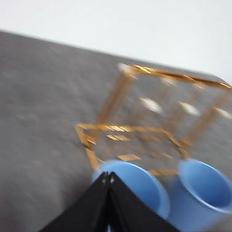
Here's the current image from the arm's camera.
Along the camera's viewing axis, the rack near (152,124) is 648 mm out.
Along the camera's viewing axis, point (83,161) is 454 mm out.
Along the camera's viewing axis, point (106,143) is 518 mm out.
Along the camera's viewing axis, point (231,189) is 372 mm out.
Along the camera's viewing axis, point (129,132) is 583 mm out.
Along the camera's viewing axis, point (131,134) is 576 mm out.
